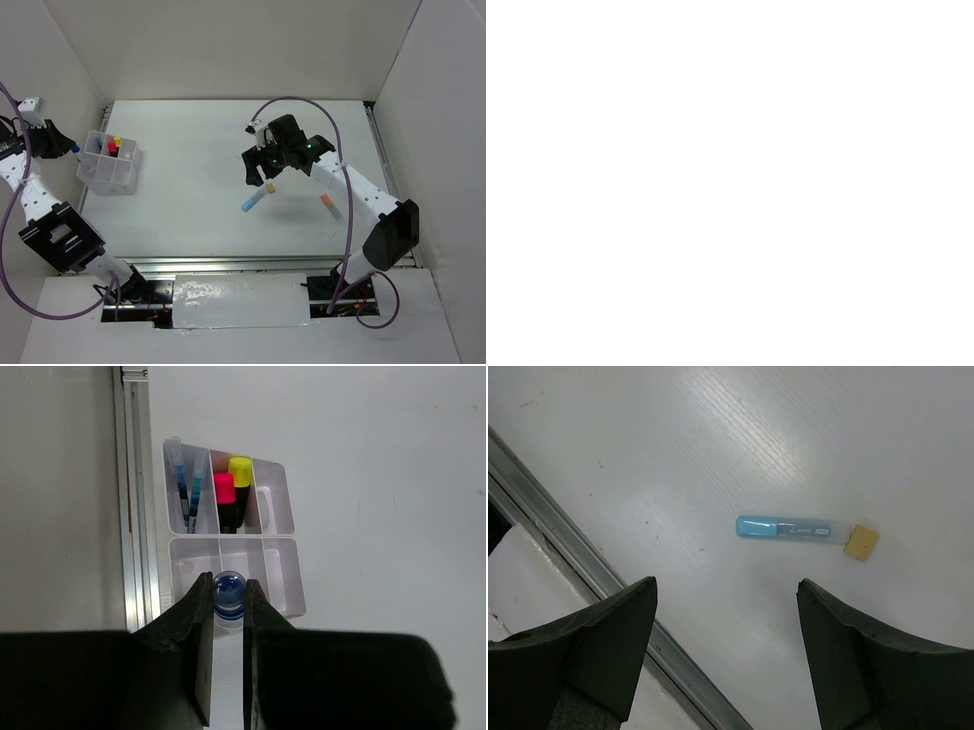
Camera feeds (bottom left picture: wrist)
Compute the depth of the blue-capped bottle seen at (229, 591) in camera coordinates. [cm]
13.9cm
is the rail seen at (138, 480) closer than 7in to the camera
no
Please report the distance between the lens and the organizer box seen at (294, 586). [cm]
36.8cm
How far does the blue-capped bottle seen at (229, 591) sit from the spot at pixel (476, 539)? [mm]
525mm
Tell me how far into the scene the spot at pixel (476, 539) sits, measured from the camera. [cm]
48.6cm
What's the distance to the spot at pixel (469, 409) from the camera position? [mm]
535mm
